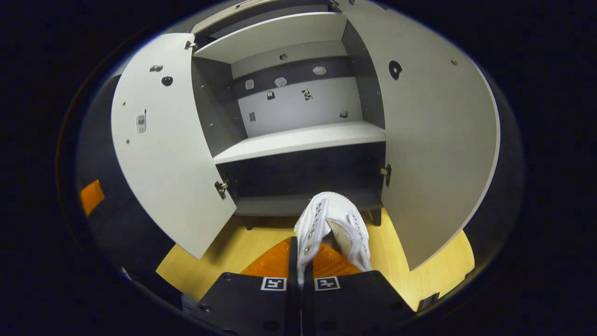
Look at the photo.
Which one is more distant from the lens: the spot at pixel (306, 278) or the floor at (223, 255)? Answer: floor at (223, 255)
What's the range from the camera to the cabinet at (298, 140) in metres? Round it. Digits only. Answer: 0.39
The spot at pixel (270, 178) and the spot at pixel (335, 126): which one is nearer to the camera? Answer: spot at pixel (335, 126)
How distant is the floor at (223, 255) from the cabinet at (298, 140) in metres? Round it. Digits only. Answer: 0.52
ok so the spot at pixel (326, 273) and the spot at pixel (401, 134), which one is further away from the camera in this shot Answer: spot at pixel (401, 134)
